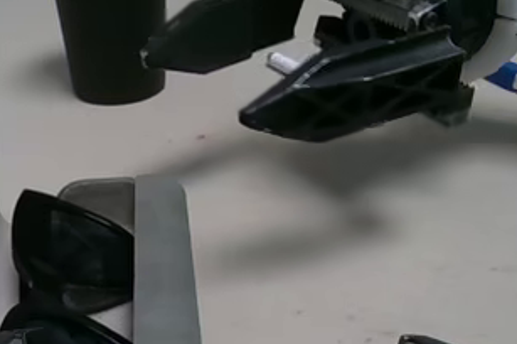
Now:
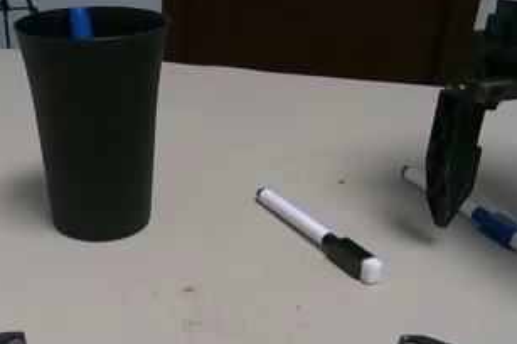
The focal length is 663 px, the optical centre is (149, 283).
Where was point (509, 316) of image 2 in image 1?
[505, 143]
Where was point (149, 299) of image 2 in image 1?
[163, 146]
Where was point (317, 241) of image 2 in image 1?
hidden
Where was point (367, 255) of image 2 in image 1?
hidden
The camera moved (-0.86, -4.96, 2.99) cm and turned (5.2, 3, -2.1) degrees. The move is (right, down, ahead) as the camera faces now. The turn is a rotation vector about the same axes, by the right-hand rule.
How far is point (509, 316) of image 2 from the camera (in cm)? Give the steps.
In image 1: (505, 143)
Lens distortion: small
Without the rotation = (505, 143) rotated by (-5.2, -3, 2.1) degrees = (461, 220)
Shift in y = 220 - 316 = -96 px
Pixels from centre = 220 - 283 = -63 px
Depth = (focal length * move down - pixels from centre * move ahead) / shift = (663 * (-4.96) - (-63) * 2.99) / (-96) = (-3288.48 - (-188.37)) / (-96) = -3100.11 / (-96) = 32.3 cm
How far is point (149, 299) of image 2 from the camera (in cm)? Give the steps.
In image 1: (163, 146)
Lens distortion: small
Without the rotation = (163, 146) rotated by (-5.2, -3, 2.1) degrees = (132, 208)
Shift in y = 208 - 299 = -91 px
Pixels from centre = 208 - 283 = -75 px
Depth = (focal length * move down - pixels from centre * move ahead) / shift = (663 * (-4.96) - (-75) * 2.99) / (-91) = (-3288.48 - (-224.25)) / (-91) = -3064.23 / (-91) = 33.7 cm
